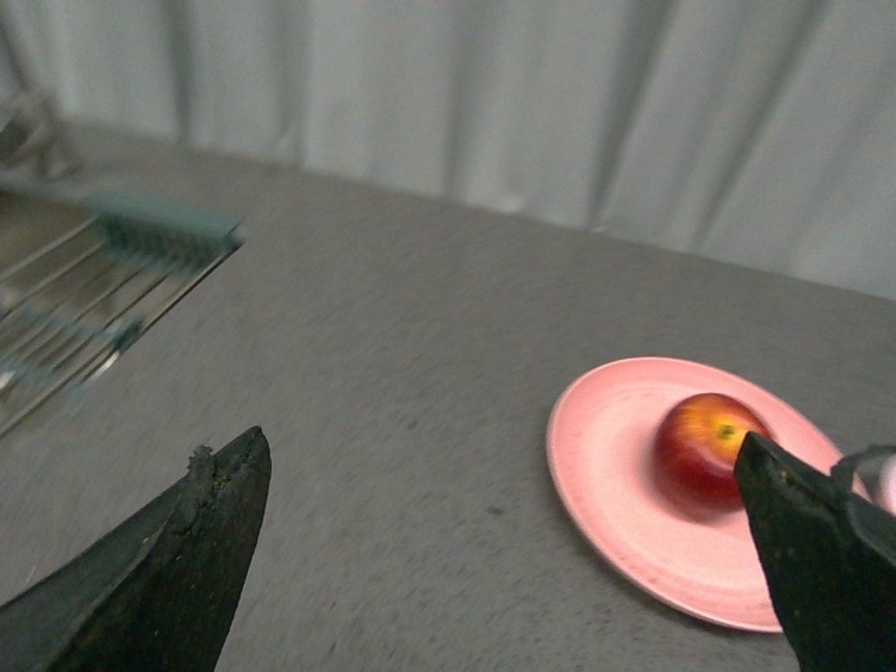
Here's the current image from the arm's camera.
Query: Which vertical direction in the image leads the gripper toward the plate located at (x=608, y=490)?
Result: down
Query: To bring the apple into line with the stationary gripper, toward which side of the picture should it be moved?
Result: left
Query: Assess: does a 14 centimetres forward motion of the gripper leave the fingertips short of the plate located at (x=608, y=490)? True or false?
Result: true
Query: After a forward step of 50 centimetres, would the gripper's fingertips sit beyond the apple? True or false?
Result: true
